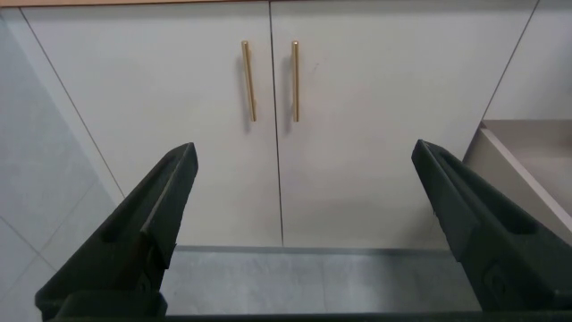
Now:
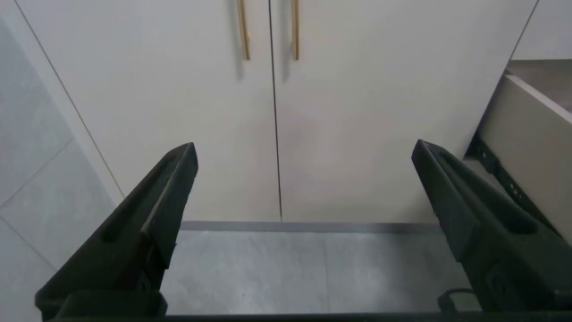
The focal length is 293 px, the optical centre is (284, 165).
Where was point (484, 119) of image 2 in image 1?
[464, 163]
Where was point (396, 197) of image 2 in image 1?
[387, 226]
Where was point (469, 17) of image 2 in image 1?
[446, 86]
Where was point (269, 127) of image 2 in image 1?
[272, 170]
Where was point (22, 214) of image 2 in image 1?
[57, 251]
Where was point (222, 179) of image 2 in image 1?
[230, 211]
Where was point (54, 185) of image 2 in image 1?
[81, 222]
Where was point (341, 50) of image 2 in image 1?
[336, 110]
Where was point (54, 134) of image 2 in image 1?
[82, 177]
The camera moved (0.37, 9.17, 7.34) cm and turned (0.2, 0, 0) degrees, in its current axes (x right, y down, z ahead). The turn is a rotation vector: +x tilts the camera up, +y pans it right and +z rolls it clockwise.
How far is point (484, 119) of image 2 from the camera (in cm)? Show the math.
Match in image 1: (464, 163)
Lens distortion: small
Without the rotation = (464, 163) rotated by (-0.2, 0, 0) degrees = (464, 164)
Shift in y = 164 − 119 = 45 px
Pixels from centre = 164 − 165 = -1 px
Depth = (focal length × move down − pixels from centre × move ahead) / shift = (293 × 9.17 − (-1) × 7.34) / 45 = (2686.81 − (-7.34)) / 45 = 2694.15 / 45 = 59.9 cm
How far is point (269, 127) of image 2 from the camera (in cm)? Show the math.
Match in image 1: (272, 170)
Lens distortion: small
Without the rotation = (272, 170) rotated by (-0.2, 0, 0) degrees = (272, 171)
Shift in y = 171 − 127 = 44 px
Pixels from centre = 171 − 165 = 6 px
Depth = (focal length × move down − pixels from centre × move ahead) / shift = (293 × 9.17 − 6 × 7.34) / 44 = (2686.81 − 44.04) / 44 = 2642.77 / 44 = 60.1 cm
